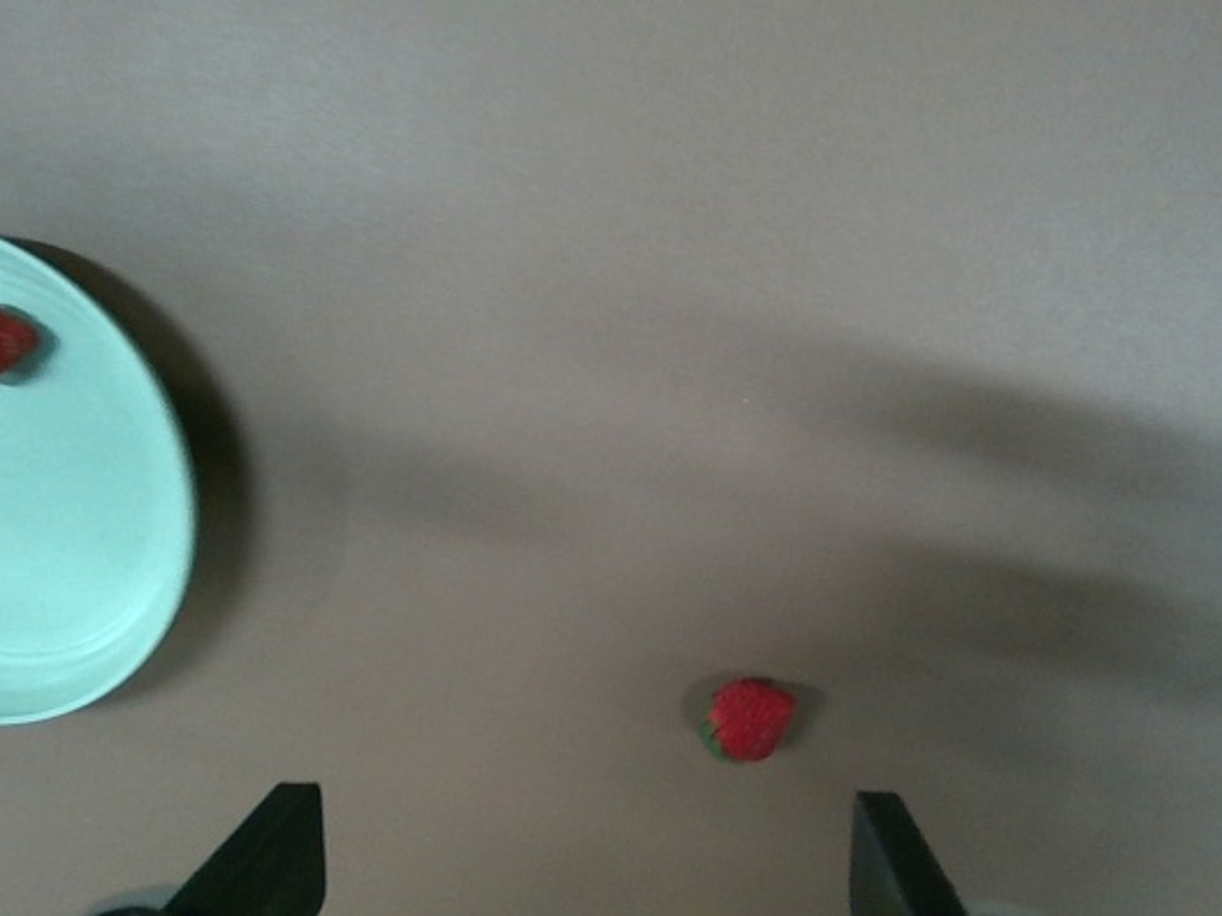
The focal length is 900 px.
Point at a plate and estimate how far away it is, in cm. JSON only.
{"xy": [24, 539], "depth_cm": 36.4}
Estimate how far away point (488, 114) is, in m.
0.317
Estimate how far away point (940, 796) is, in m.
0.364
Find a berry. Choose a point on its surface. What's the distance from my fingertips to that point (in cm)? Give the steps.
Where the fingertips would meet: at (588, 841), depth ≈ 16.4 cm
Berry: at (750, 717), depth ≈ 34.1 cm
Forward = object depth - fingertip depth = 34.1 - 16.4 = 17.7 cm
Right of the fingertips ≈ 5.0 cm
Down from the fingertips ≈ 2.0 cm
Straight-line distance = √(forward² + right² + down²) = √(17.7² + 5.0² + 2.0²) = 18.5 cm
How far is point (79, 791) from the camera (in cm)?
39.6
